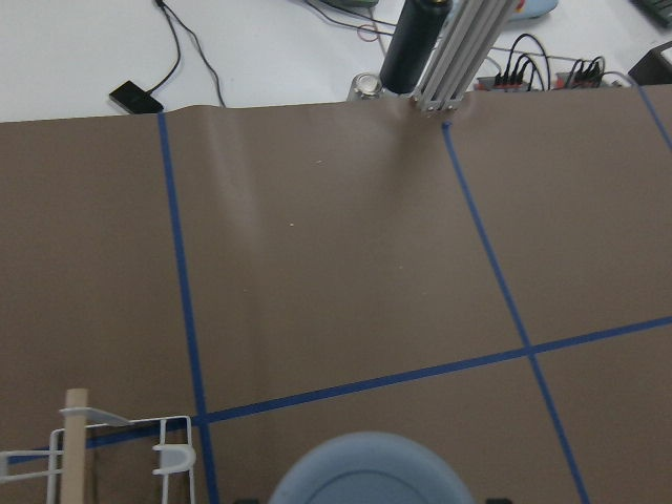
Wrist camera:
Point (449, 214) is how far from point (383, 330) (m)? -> 0.194 meters.
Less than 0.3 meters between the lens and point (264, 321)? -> No.
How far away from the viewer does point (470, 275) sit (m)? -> 0.642 meters.
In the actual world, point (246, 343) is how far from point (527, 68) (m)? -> 0.752 meters.
